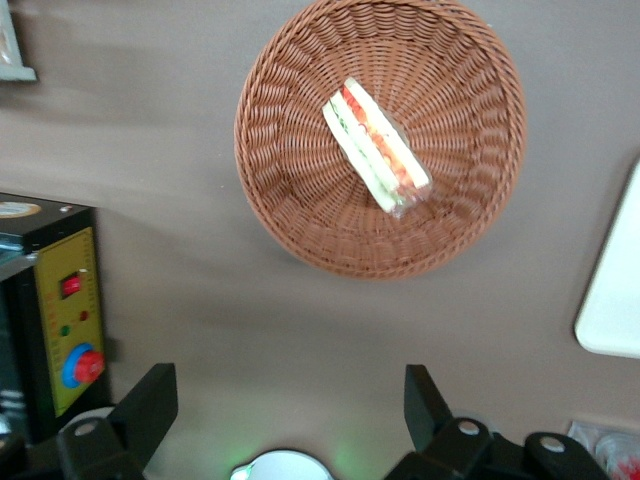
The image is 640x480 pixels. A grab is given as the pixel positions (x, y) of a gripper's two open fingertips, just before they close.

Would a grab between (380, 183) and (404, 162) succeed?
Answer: No

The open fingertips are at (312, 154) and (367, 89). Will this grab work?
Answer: No

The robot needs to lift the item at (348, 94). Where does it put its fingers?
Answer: [[357, 203], [422, 134]]

